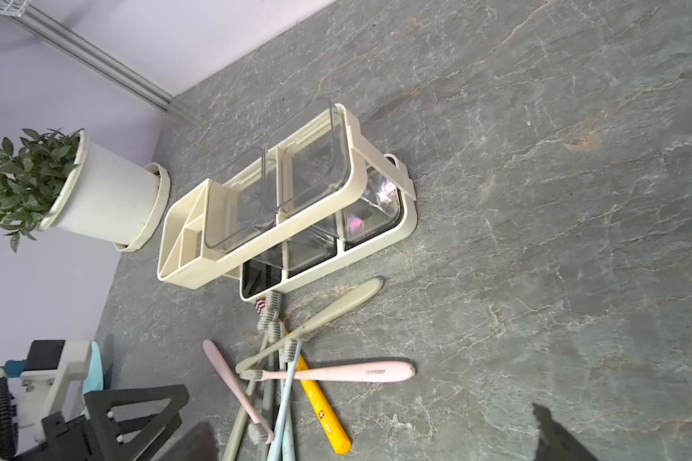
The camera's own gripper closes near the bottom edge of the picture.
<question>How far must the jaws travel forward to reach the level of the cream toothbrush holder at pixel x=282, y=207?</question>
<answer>20.3 cm or so.</answer>
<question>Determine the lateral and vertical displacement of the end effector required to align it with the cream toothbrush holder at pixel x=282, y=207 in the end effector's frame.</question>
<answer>It's 7.3 cm to the left and 2.1 cm down in the gripper's frame.</answer>
